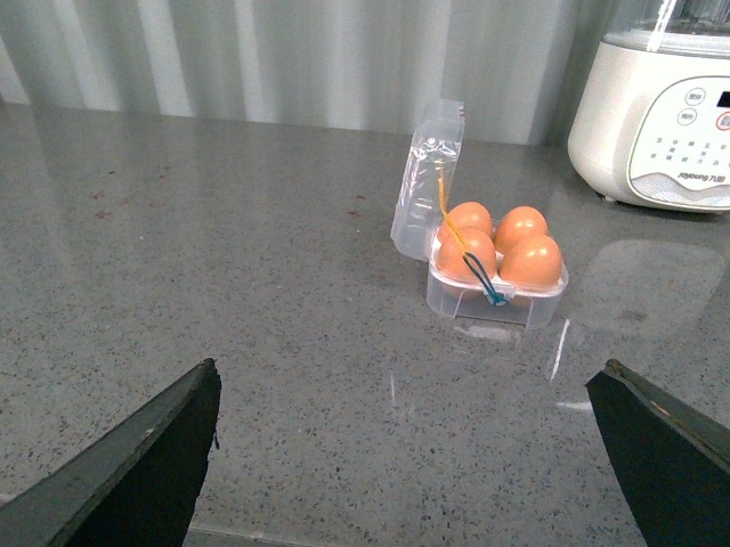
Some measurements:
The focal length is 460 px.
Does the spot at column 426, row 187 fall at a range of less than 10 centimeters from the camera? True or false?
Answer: false
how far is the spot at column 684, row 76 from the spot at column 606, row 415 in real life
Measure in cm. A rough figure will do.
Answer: 49 centimeters
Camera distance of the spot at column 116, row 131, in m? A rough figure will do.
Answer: 0.70 meters
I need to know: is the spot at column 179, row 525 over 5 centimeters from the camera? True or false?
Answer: true
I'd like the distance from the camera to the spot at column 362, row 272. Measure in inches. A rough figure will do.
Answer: 15 inches
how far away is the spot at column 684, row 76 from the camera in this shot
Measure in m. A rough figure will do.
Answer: 0.44 meters
